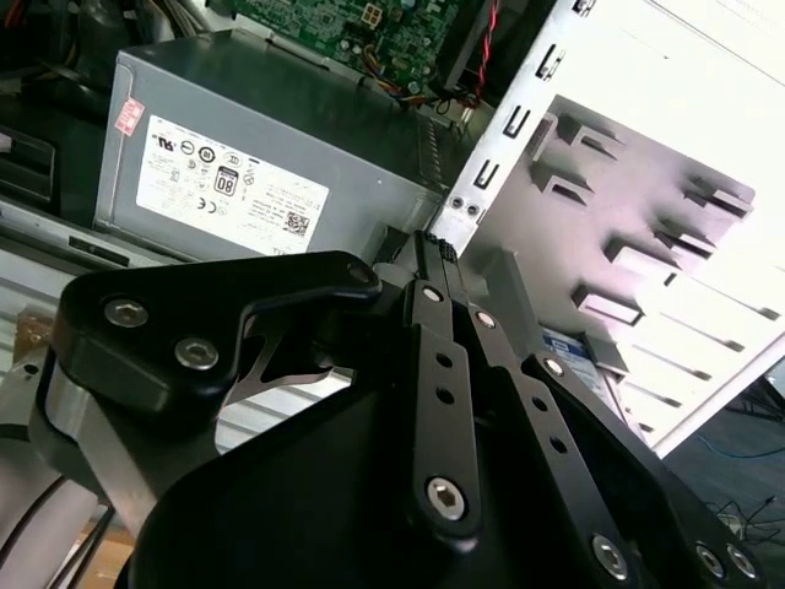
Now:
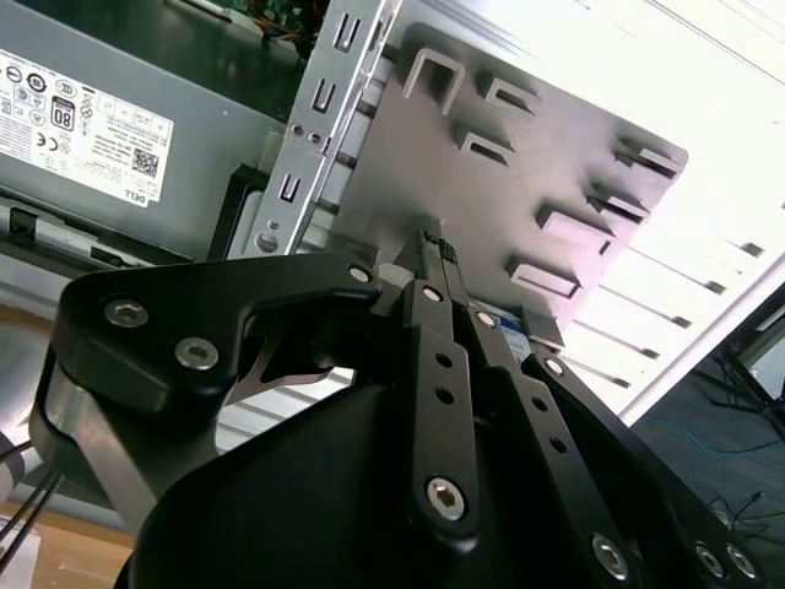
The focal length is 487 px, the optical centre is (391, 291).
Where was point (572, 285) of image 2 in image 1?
[635, 313]
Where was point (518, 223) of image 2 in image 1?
[588, 257]
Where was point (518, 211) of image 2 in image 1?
[589, 245]
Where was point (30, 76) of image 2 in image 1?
[201, 149]
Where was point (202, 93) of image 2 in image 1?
[361, 165]
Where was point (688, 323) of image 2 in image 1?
[741, 347]
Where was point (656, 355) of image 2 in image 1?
[708, 377]
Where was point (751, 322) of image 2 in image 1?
hidden
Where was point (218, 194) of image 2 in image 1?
[362, 252]
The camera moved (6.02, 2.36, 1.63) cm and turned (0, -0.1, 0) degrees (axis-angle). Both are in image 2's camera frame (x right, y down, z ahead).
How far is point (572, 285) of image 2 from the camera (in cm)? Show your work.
Same point in image 1: (635, 313)
Lens distortion: small
Corrected for the turn = (635, 313) rotated by (0, 0.1, 0) degrees = (636, 313)
Parallax in x = 636 - 572 = 64 px
Pixels from centre = 636 - 391 = 245 px
Depth = (focal length * move right - pixels from centre * move ahead) / parallax = (487 * 6.02 - 245 * 1.63) / 64 = (2931.74 - 399.35) / 64 = 2532.39 / 64 = 39.6 cm
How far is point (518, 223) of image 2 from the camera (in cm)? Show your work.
Same point in image 1: (588, 257)
Lens distortion: small
Corrected for the turn = (588, 257) rotated by (0, 0.1, 0) degrees = (589, 257)
Parallax in x = 589 - 518 = 71 px
Pixels from centre = 589 - 391 = 198 px
Depth = (focal length * move right - pixels from centre * move ahead) / parallax = (487 * 6.02 - 198 * 1.63) / 71 = (2931.74 - 322.74) / 71 = 2609 / 71 = 36.7 cm
